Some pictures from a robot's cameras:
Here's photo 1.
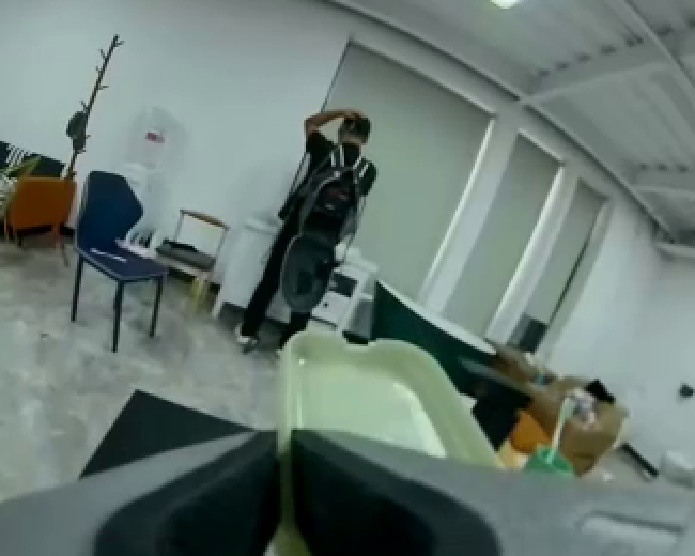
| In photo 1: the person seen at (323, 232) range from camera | 1.86 m |
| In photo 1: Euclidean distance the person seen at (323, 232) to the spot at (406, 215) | 1.35 m |
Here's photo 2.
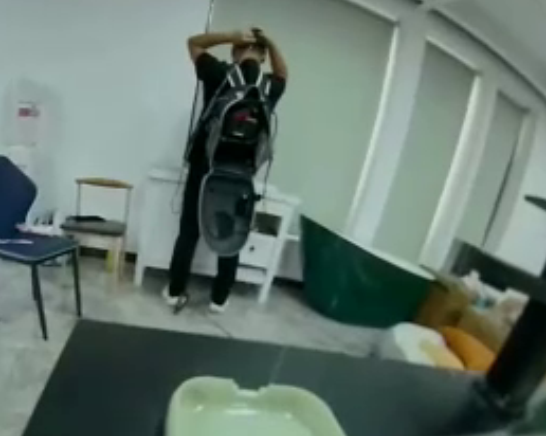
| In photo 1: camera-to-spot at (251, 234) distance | 2.07 m |
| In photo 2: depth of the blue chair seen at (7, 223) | 1.25 m |
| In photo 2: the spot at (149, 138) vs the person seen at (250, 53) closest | the person seen at (250, 53) |
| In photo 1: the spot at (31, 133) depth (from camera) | 1.85 m |
